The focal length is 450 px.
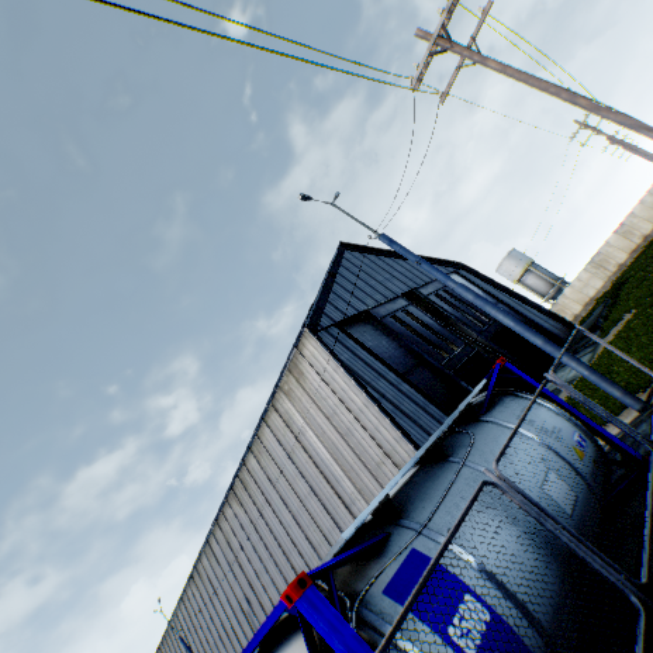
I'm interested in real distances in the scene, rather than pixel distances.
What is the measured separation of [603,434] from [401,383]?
1464cm

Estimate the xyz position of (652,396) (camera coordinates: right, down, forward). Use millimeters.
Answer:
(7575, 1665, 10977)

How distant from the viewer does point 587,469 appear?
755 cm

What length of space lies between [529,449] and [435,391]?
17.6 metres

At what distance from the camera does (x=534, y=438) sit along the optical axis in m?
6.96

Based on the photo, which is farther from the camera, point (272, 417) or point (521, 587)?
point (272, 417)

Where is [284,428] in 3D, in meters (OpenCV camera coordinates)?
(-2.40, 5.88, 25.35)

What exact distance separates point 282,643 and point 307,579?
3.90ft

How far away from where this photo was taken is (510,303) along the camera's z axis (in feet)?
127

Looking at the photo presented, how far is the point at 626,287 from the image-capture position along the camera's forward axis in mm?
33758

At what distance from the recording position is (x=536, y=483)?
6592mm

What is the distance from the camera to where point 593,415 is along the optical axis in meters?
13.7

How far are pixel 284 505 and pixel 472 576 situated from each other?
75.0ft

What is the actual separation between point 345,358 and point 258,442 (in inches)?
352

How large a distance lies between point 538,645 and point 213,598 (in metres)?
37.4

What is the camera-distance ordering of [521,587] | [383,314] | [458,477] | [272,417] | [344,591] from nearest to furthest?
1. [344,591]
2. [521,587]
3. [458,477]
4. [272,417]
5. [383,314]

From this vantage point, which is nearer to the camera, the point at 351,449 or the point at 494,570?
the point at 494,570

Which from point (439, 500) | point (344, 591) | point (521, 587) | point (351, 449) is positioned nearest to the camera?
point (344, 591)

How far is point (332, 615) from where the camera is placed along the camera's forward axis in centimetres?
393

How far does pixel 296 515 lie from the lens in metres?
25.5

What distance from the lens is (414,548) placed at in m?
5.06

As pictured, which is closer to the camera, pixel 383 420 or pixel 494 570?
pixel 494 570

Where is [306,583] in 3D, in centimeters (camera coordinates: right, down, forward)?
(-19, 236, 405)
